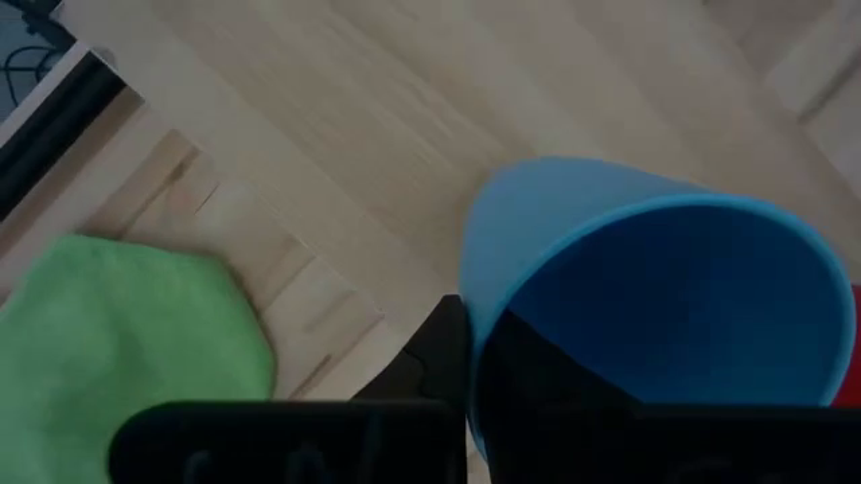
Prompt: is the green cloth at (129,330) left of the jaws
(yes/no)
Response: Yes

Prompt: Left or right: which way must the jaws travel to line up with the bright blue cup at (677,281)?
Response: Right

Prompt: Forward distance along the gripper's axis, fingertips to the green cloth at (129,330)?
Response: About 0.180 metres

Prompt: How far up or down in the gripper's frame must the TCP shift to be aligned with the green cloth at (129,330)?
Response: Down by 0.111 metres

